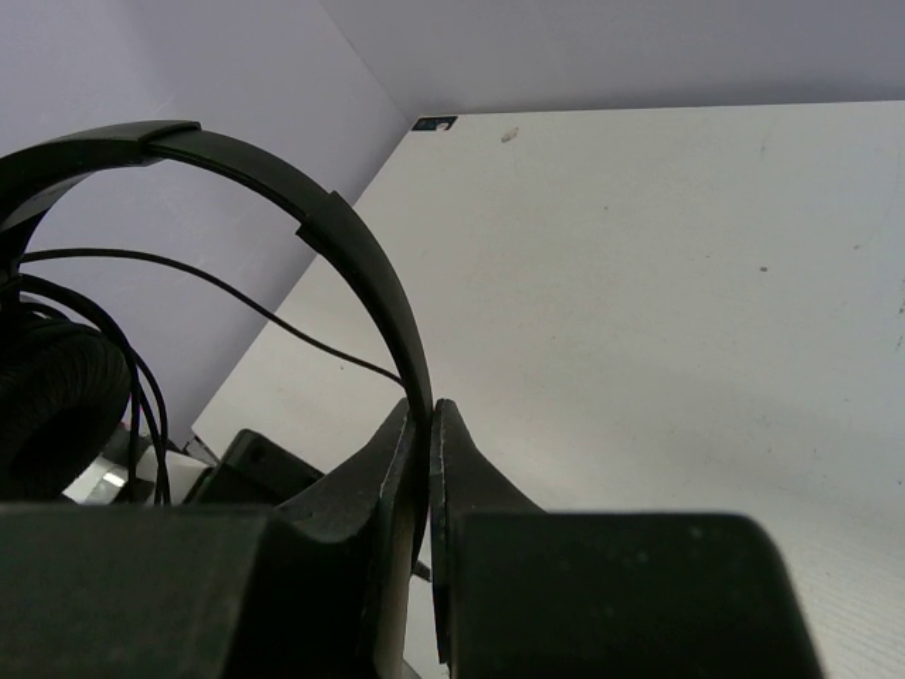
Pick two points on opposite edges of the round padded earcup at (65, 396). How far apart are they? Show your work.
Actual size ≈ 5.0 cm
Edges: (65, 321), (65, 487)
Size in pixels = 487 - 321 = 166 px
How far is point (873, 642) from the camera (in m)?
0.350
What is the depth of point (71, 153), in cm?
10.8
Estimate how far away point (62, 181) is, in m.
0.115
